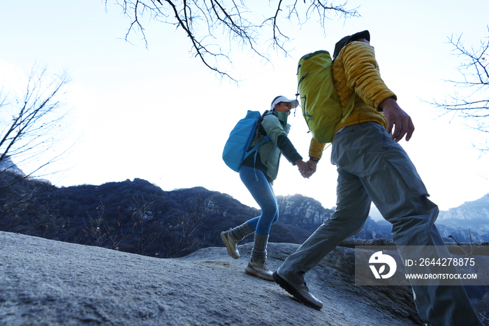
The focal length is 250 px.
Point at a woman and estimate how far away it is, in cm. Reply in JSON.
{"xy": [263, 184], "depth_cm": 185.5}
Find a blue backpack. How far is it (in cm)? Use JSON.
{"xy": [242, 140], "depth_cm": 198.0}
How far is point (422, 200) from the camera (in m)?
0.98
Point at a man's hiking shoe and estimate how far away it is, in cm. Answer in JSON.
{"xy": [298, 292], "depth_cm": 135.5}
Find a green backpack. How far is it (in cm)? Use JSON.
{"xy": [320, 96], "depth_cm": 129.1}
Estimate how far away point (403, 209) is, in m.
0.99
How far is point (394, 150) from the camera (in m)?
1.08
